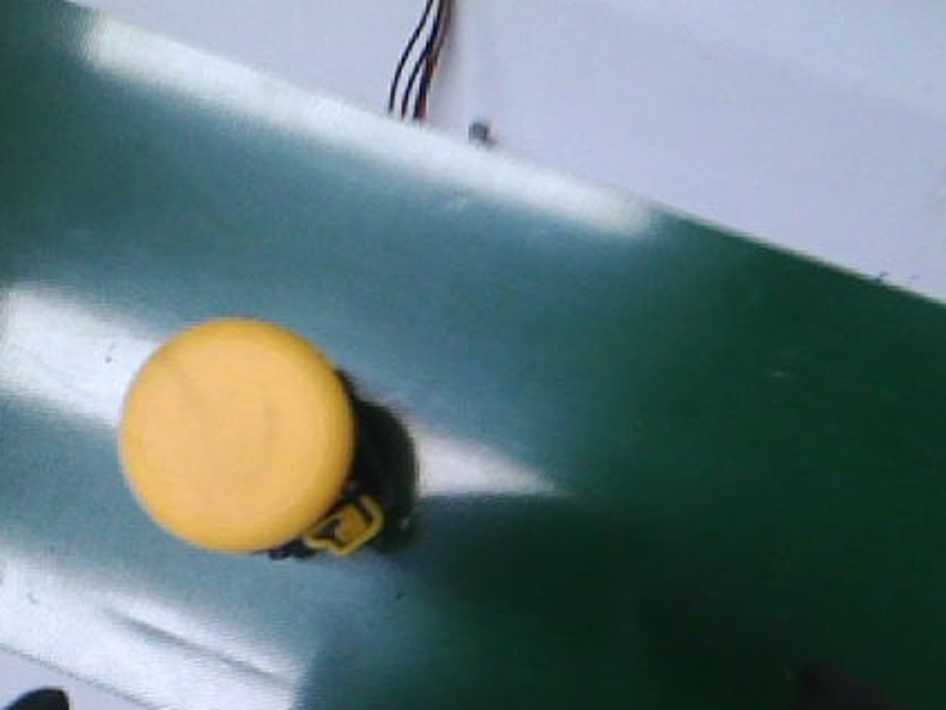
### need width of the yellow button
Best guess: 2.6 centimeters.

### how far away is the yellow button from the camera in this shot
Roughly 12.1 centimeters from the viewpoint.

